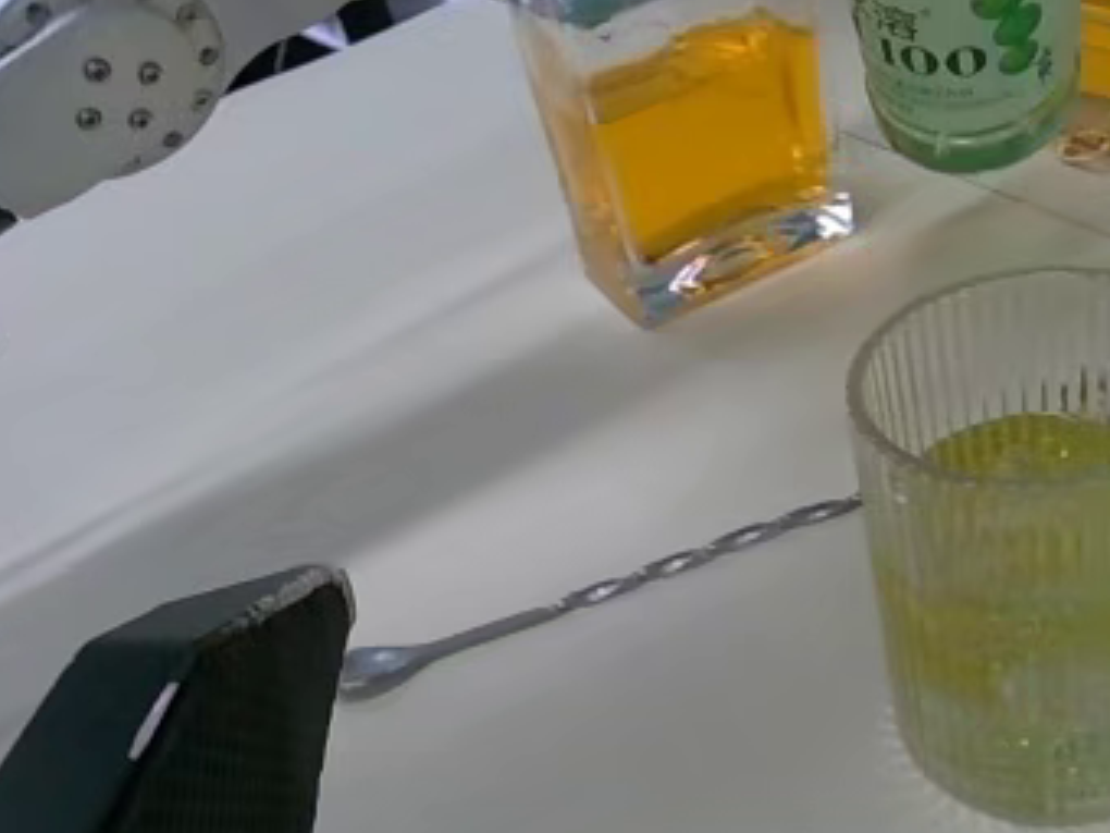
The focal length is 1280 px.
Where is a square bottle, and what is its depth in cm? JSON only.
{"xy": [693, 106], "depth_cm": 41.6}
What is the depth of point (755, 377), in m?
0.41
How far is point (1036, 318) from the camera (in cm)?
26.0
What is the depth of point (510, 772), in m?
0.30
